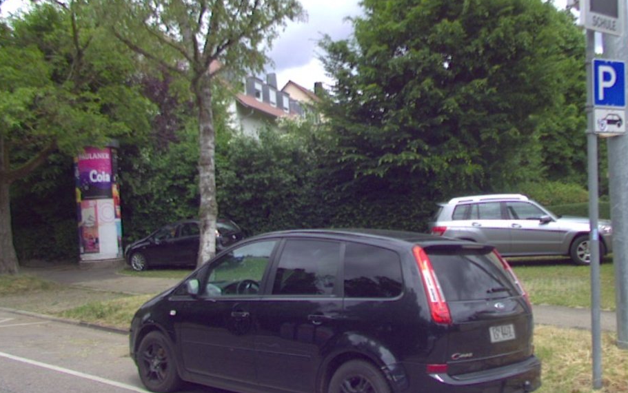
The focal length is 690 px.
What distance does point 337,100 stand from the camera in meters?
23.6

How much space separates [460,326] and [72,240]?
2330 cm

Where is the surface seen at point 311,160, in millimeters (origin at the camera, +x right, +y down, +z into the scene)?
(-97, -1240, 24971)

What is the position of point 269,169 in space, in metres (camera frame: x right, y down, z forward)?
(-1.57, -0.92, 24.58)

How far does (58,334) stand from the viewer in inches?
460

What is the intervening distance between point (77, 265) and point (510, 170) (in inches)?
638

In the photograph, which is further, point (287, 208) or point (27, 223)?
point (27, 223)

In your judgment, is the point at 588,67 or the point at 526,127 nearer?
the point at 588,67

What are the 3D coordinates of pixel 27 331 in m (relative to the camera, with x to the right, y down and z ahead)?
(-5.07, 2.32, 12.07)

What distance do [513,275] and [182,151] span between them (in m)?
20.9

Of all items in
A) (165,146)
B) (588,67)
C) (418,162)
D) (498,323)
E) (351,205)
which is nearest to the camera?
(498,323)

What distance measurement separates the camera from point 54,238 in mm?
25847

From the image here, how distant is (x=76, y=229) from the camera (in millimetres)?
25814

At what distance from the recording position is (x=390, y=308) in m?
4.84

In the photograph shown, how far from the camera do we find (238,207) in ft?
80.2

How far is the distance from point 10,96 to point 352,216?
12.1 metres

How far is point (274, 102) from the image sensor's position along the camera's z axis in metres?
46.4

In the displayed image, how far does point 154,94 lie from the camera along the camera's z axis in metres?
27.3

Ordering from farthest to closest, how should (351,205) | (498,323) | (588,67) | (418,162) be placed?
(351,205) → (418,162) → (588,67) → (498,323)

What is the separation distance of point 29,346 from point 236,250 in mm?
5744

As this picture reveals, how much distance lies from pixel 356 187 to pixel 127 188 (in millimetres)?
8425

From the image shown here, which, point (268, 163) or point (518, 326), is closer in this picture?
point (518, 326)

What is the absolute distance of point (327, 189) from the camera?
2413cm
